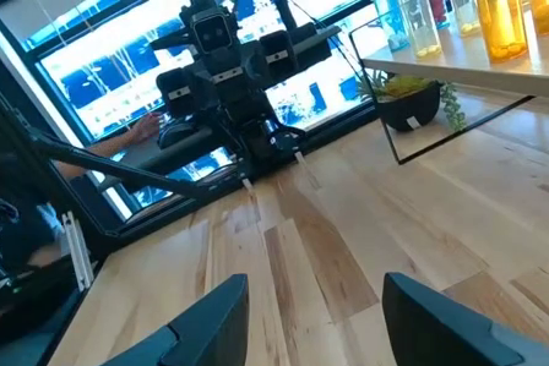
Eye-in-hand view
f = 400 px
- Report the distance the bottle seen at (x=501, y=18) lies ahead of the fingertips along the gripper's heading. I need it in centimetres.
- roughly 16.8 centimetres
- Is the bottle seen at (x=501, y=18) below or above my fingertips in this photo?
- above
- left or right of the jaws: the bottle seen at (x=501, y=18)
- right
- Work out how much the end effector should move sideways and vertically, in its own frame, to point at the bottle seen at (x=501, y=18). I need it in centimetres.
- right 11.9 centimetres, up 8.6 centimetres
